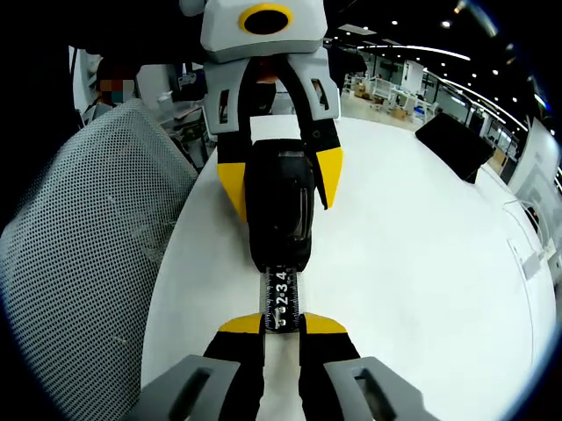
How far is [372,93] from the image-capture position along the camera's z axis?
3.065m

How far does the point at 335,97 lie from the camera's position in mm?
110

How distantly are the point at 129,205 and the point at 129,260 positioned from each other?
2.37 inches

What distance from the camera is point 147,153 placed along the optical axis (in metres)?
0.181

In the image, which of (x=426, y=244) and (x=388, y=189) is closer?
(x=426, y=244)

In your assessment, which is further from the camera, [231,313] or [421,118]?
[421,118]

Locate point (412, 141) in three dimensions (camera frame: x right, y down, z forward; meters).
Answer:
(0.343, -0.214, 0.372)

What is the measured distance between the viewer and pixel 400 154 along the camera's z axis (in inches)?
12.01

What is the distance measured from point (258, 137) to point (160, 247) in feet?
0.895

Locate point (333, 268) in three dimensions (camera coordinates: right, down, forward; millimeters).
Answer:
(43, 40, 151)

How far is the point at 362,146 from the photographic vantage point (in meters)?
0.309

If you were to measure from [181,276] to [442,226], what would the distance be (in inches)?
12.12

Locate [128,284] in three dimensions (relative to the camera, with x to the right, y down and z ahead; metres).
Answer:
(-0.154, 0.063, 0.130)

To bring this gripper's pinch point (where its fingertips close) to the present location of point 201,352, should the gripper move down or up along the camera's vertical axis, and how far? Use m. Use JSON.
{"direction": "down", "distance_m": 0.034}

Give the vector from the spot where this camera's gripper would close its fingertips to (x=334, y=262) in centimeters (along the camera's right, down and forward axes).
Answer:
(4.1, -2.6, 3.0)

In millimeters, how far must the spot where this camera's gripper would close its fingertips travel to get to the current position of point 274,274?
26

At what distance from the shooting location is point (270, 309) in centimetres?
11.4

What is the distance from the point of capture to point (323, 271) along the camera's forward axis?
15.0 centimetres

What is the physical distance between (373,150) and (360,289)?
274 millimetres

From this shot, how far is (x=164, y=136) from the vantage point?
0.686 ft

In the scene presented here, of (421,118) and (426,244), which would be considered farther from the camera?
(421,118)

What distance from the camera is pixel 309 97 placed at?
4.32 inches

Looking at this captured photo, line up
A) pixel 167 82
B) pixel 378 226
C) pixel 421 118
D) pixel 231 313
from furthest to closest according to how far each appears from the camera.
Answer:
pixel 421 118, pixel 167 82, pixel 378 226, pixel 231 313

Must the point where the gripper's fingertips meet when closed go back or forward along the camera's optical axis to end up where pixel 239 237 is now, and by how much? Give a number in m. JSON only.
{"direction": "forward", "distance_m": 0.049}

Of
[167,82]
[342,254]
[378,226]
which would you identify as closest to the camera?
[342,254]

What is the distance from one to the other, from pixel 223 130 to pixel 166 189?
0.140 meters

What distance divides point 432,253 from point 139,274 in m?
0.317
